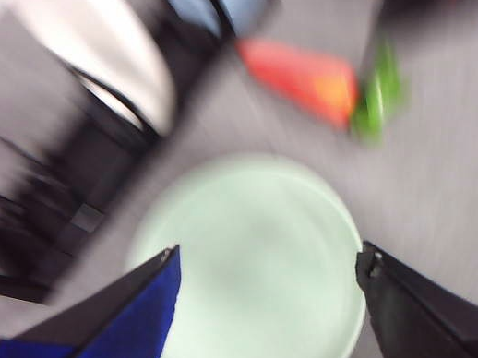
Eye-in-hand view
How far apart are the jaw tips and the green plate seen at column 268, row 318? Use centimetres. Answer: 22.9cm
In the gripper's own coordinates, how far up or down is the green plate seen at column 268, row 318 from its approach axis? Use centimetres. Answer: down by 16.0cm
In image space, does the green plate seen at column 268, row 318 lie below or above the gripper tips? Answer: below
